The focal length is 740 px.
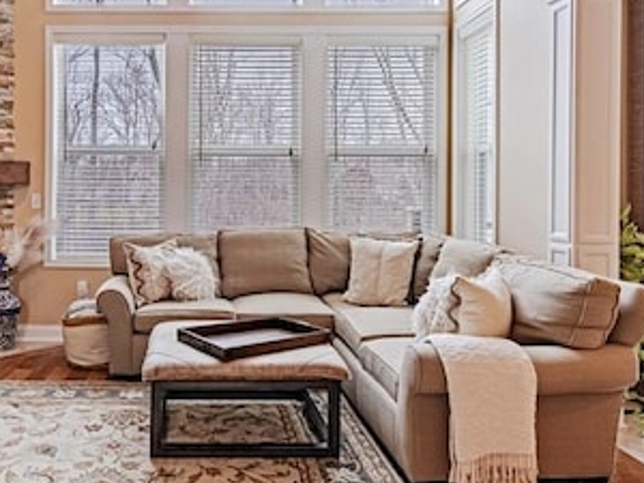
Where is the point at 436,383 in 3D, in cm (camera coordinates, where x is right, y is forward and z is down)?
(45, 309, 57)

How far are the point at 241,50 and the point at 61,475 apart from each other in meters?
3.81

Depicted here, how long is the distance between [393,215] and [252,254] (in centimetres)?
136

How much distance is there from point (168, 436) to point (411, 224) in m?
3.16

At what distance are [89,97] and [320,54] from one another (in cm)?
191

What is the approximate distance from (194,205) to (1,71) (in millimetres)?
1849

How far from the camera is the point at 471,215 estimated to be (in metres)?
5.78

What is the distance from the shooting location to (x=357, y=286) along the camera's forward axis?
16.8ft

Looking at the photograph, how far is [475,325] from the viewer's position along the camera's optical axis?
336 centimetres

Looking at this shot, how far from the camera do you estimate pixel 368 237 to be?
18.0 feet

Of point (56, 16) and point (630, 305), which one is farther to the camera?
point (56, 16)

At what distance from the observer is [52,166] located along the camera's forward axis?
5745mm

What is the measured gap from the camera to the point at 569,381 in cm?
318

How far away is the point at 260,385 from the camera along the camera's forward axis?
10.7ft

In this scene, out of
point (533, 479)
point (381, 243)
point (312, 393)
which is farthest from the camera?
point (381, 243)

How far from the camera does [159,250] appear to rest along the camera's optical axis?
16.6ft

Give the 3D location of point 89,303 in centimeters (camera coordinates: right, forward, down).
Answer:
(-169, 526, 45)

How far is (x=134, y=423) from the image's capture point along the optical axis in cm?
382

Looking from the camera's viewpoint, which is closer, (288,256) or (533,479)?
(533,479)

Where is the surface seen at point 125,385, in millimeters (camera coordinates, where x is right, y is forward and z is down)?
(-1229, 4574, 893)

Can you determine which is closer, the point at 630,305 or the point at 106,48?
the point at 630,305

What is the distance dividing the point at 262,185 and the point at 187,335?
2545mm

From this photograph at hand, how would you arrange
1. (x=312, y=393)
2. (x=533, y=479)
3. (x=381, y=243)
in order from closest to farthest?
(x=533, y=479), (x=312, y=393), (x=381, y=243)
